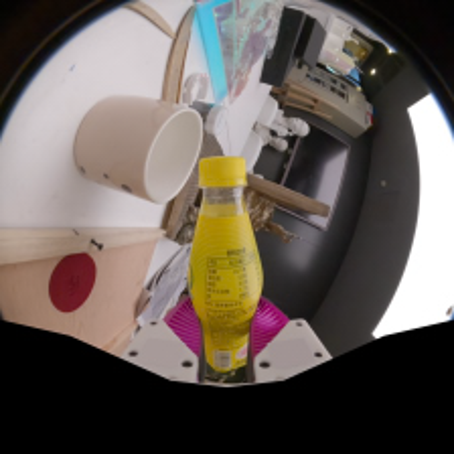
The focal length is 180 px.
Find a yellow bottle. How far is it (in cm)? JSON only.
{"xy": [225, 276], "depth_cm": 10.0}
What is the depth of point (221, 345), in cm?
11.9
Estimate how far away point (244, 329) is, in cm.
11.3
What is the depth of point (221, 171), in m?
0.097
